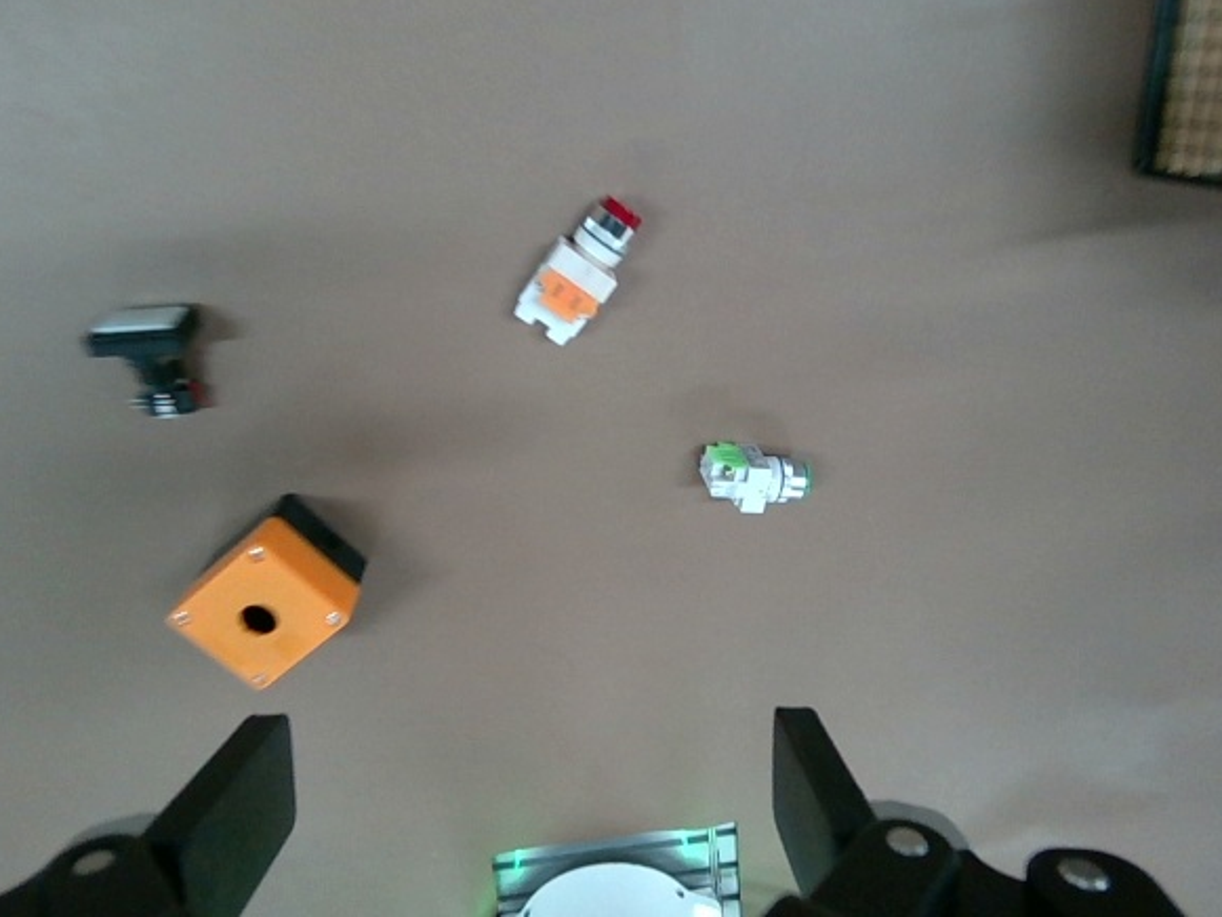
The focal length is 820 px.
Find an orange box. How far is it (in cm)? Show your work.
Pixel: (280, 592)
Endpoints: (219, 660), (333, 533)
Apparent size = √((333 - 219)² + (660 - 533)²) = 171 px
Real size ≈ 9.6 cm
Depth = focal length · real size / apparent size = 820 · 9.6 / 171 = 46.0 cm
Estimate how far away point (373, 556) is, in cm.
52.5
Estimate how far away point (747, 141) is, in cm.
43.9
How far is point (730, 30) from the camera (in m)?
0.42
